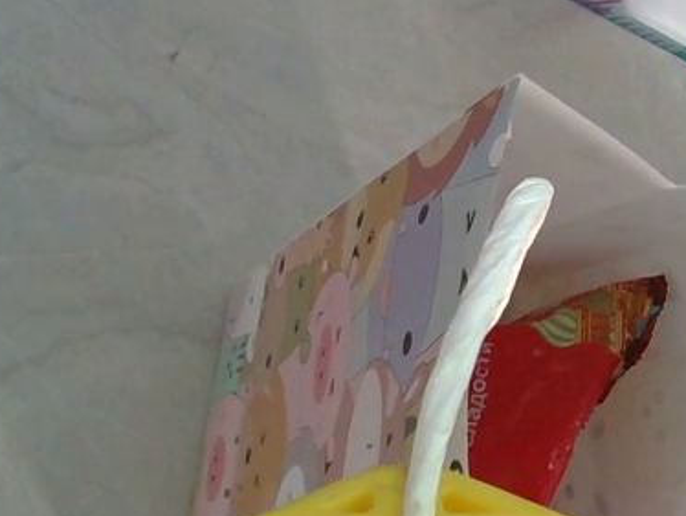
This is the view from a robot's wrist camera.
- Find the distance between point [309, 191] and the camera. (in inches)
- 17.7 in
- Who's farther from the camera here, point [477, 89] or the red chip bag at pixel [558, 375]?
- point [477, 89]
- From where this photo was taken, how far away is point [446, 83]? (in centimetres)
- 51.5 cm
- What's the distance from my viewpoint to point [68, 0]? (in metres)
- 0.423 m
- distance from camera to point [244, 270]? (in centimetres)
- 42.2 cm
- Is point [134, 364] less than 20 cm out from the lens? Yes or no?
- no
